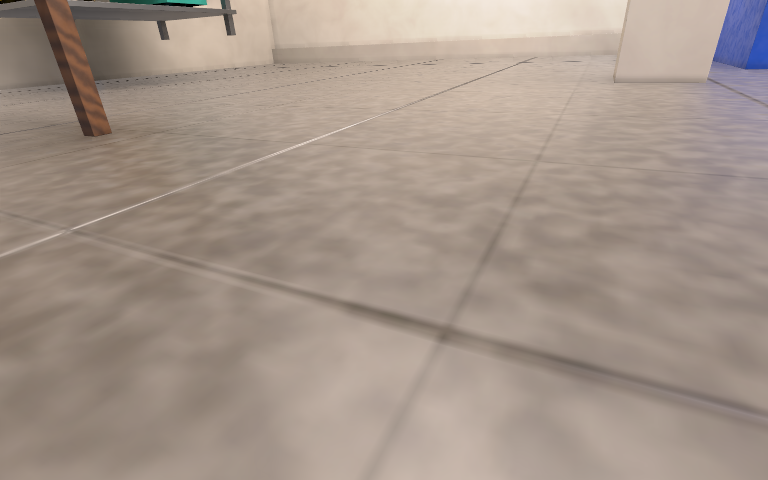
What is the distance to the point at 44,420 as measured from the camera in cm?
24.5

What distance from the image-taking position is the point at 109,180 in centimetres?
70.9

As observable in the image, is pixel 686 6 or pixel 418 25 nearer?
pixel 686 6

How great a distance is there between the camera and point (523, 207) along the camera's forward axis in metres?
0.52

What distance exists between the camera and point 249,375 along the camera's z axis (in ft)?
0.89

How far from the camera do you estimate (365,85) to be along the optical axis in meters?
2.09

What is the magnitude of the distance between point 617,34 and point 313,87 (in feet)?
10.38

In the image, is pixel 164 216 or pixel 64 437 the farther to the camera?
pixel 164 216

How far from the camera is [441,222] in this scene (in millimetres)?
485

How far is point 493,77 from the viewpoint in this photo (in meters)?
2.19

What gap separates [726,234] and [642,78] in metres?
1.57

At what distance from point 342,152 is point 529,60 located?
3333mm

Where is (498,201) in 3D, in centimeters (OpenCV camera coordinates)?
(15.4, -5.2, 53.9)

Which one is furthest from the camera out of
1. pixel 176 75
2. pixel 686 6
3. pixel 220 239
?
pixel 176 75

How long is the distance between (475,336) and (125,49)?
4603 mm

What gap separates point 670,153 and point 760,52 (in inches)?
77.23

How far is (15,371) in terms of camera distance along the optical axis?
0.934 feet

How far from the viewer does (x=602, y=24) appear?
12.329 ft

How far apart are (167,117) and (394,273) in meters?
1.31

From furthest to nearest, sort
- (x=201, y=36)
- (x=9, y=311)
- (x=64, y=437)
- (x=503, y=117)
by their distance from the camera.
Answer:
(x=201, y=36) > (x=503, y=117) > (x=9, y=311) > (x=64, y=437)

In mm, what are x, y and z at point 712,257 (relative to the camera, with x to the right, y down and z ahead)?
(316, 17, 385)

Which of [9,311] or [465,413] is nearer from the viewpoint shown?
[465,413]

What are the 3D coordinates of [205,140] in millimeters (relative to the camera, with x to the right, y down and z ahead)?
(-441, -246, 988)
